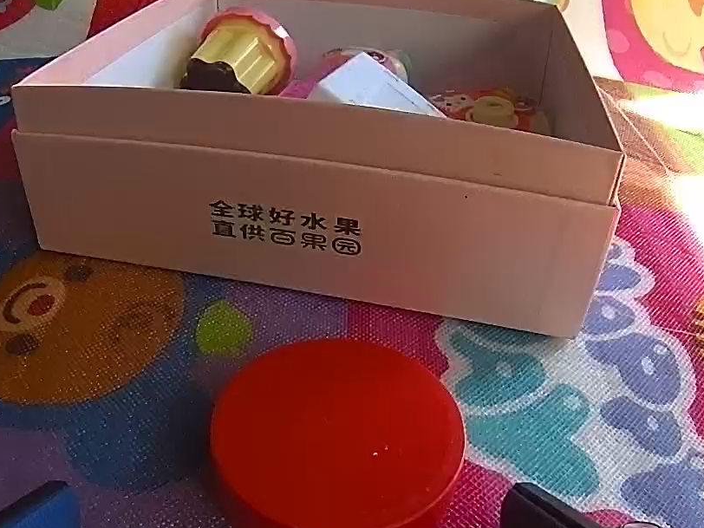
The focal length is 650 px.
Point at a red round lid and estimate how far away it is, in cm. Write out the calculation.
Location: (335, 445)
Edge pixels: (210, 454), (464, 454)
Size in the image = 464 - 210 = 254 px
Actual size ≈ 6.2 cm
Distance = focal length × actual size / size in the image = 650 × 6.2 / 254 = 15.9 cm
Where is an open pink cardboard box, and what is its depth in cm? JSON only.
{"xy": [324, 232], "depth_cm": 20.2}
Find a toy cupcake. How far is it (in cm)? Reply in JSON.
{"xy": [240, 49], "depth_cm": 30.4}
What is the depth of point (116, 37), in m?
0.252
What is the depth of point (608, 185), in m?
0.167
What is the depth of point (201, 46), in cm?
30.9
